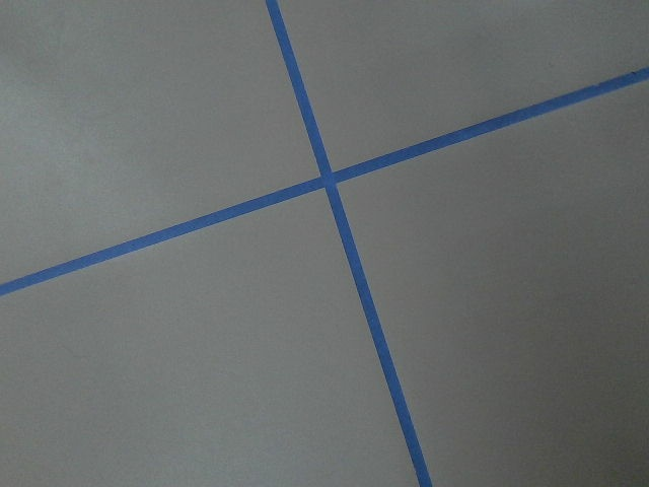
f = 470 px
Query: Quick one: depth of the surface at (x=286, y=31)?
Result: It's roughly 41.8 centimeters from the lens.
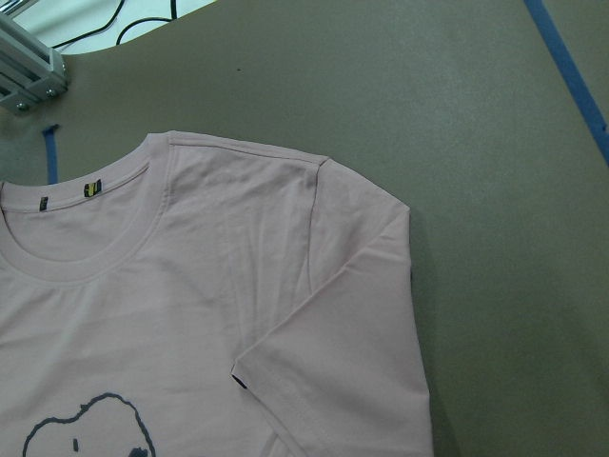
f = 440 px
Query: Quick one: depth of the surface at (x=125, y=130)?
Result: It's roughly 37.5 centimeters from the lens.
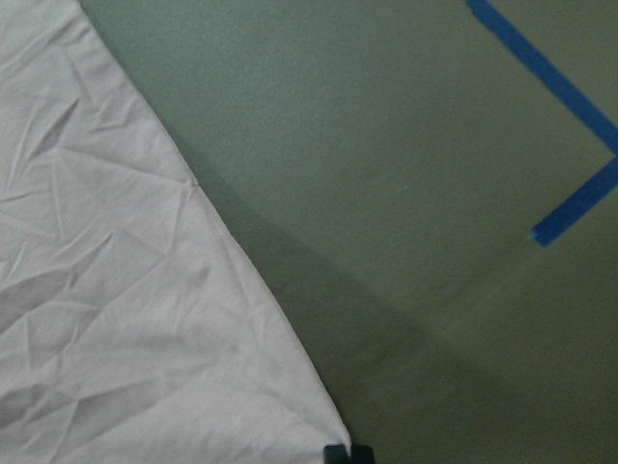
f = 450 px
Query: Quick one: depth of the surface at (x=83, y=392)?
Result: It's roughly 22.0 centimeters from the lens.
